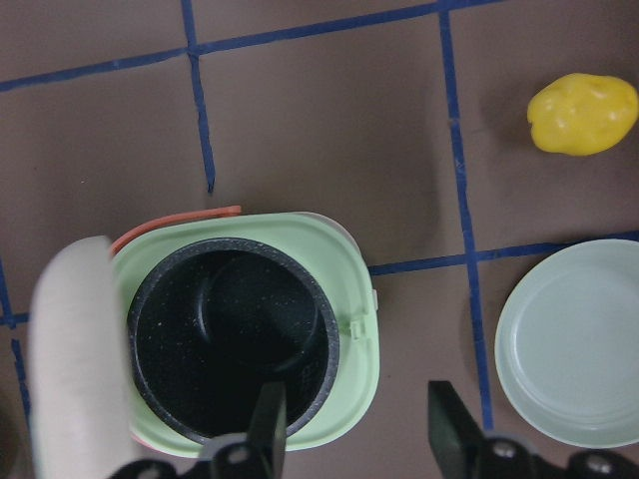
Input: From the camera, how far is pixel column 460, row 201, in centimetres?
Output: roughly 45.4 cm
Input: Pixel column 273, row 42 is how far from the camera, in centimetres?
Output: roughly 45.4 cm
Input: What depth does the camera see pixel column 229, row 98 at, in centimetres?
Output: roughly 46.1 cm
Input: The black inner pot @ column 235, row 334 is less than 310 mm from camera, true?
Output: no
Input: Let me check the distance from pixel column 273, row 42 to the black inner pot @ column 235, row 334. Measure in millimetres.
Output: roughly 283 mm
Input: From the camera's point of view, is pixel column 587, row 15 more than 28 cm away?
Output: yes
